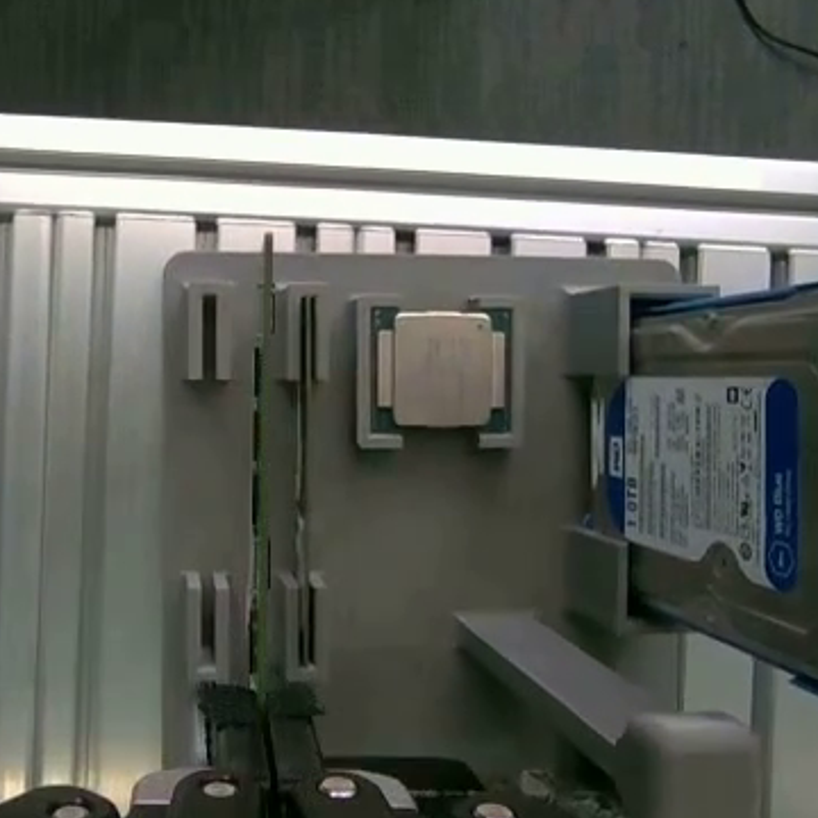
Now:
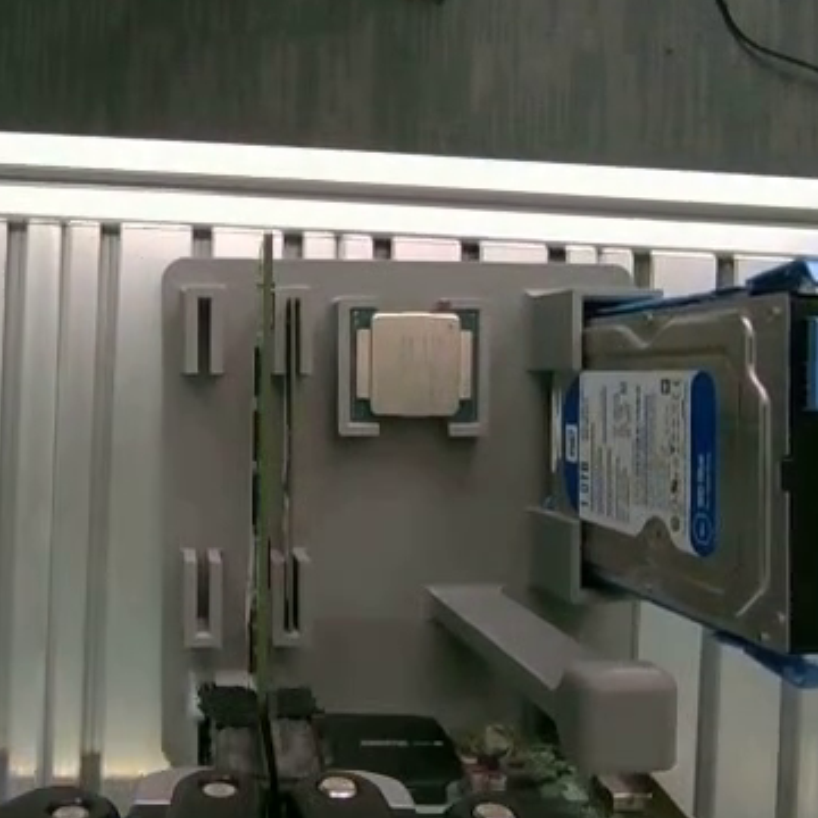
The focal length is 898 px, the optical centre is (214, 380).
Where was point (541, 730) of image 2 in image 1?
[585, 776]
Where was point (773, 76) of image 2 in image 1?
[791, 69]
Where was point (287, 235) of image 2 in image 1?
[299, 226]
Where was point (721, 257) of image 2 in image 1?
[775, 252]
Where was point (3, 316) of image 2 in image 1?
out of view
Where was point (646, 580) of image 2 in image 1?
[707, 612]
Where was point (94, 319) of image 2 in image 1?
[87, 318]
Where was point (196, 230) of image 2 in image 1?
[200, 221]
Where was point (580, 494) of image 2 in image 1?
[626, 513]
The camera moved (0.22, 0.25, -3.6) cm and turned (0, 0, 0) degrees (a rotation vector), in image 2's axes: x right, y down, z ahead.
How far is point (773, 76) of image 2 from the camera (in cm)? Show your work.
In image 1: (791, 69)
Lens distortion: too large to triangulate
Estimated depth ≈ 131.5 cm
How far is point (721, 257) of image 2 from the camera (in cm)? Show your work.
In image 1: (775, 252)
Lens distortion: too large to triangulate
Estimated depth ≈ 40.9 cm
